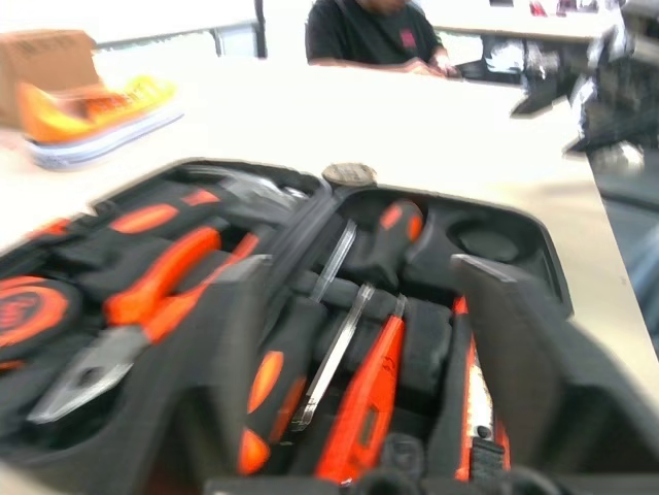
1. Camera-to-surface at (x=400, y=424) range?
Roughly 15.9 cm from the viewpoint.
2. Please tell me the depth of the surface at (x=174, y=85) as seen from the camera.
52.1 cm.
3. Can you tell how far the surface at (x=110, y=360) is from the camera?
Depth: 16.6 cm.
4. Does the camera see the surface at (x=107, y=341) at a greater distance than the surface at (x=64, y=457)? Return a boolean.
True
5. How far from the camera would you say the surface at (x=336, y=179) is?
The surface at (x=336, y=179) sits about 33.6 cm away.
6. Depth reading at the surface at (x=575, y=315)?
22.8 cm.
